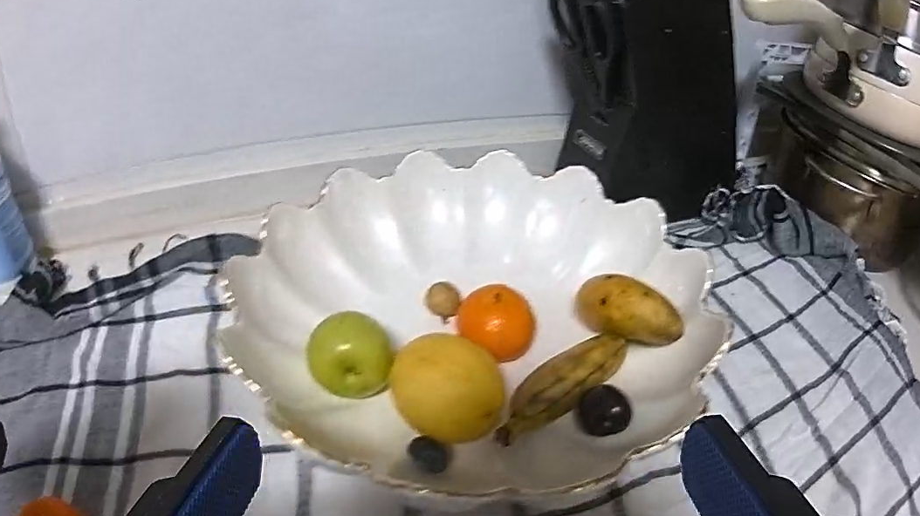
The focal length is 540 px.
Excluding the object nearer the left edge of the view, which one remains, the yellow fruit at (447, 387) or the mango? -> The mango
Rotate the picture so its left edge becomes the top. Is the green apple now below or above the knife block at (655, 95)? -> Above
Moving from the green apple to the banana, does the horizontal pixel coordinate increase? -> Yes
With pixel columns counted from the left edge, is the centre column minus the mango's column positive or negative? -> Negative
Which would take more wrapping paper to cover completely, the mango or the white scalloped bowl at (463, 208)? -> The white scalloped bowl
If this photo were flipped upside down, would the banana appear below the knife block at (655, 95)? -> No
